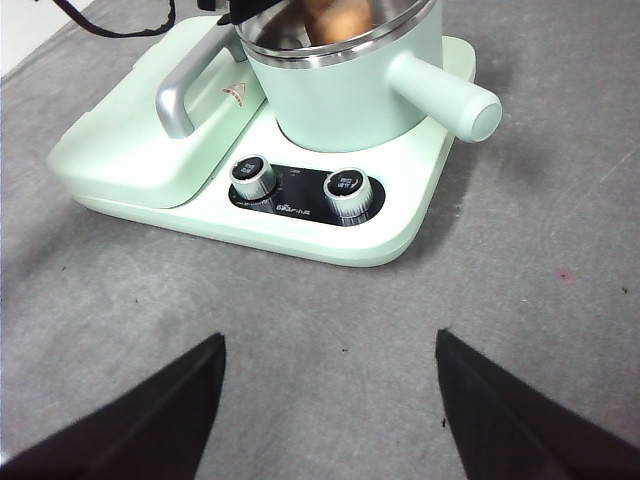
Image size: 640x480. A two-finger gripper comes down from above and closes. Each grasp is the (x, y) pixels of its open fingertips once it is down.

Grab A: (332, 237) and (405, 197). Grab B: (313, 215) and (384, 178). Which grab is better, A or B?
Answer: B

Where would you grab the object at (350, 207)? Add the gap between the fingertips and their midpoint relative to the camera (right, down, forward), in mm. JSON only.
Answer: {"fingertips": [[314, 209], [385, 185]], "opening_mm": 55, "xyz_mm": [16, -30, 332]}

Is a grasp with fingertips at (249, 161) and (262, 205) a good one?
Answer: Yes

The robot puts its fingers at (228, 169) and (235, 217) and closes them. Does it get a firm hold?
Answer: No

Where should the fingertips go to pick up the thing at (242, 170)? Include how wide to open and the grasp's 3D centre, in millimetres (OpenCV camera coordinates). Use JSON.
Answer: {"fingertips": [[220, 176], [290, 194]], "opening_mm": 74, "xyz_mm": [-60, -43, 367]}

